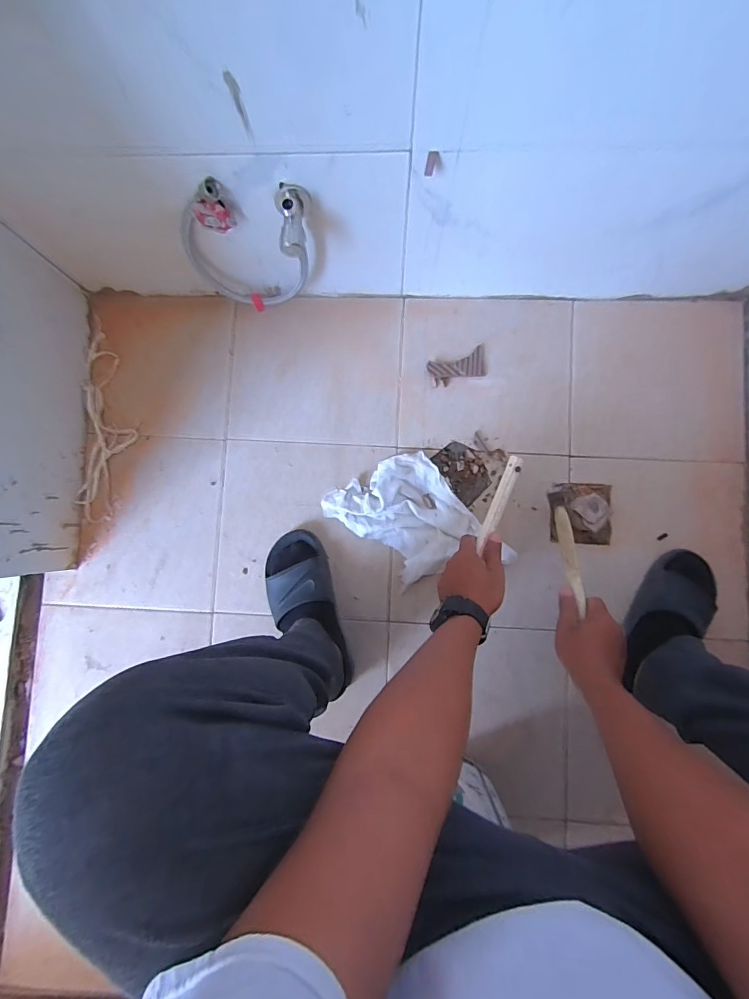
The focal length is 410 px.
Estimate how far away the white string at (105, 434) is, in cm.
71.2
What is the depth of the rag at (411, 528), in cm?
68.1
